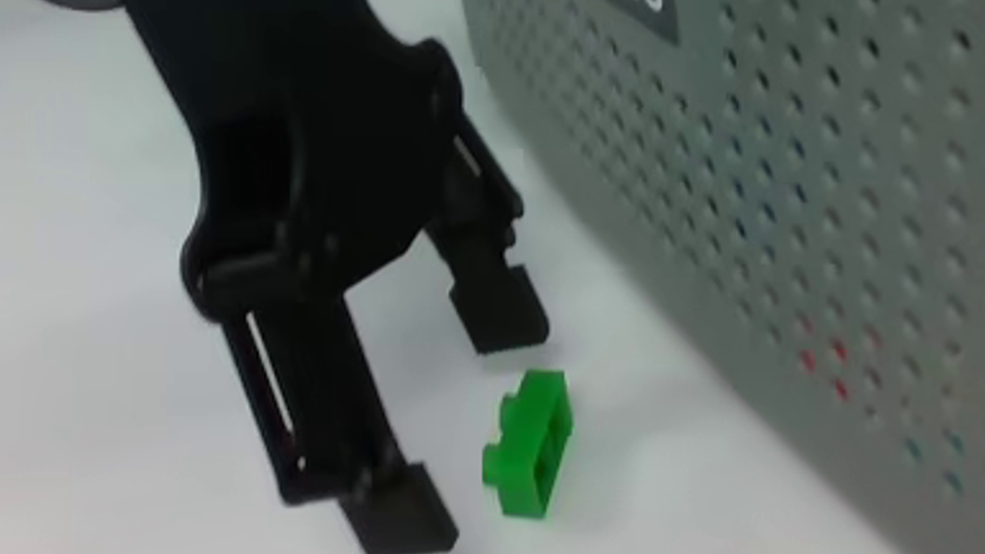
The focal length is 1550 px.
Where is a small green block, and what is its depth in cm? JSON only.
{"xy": [527, 442], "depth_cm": 33.8}
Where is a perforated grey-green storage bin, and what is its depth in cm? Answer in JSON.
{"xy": [863, 119], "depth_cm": 26.0}
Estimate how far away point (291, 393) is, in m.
0.290
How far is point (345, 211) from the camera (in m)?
0.285
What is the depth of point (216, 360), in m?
0.402
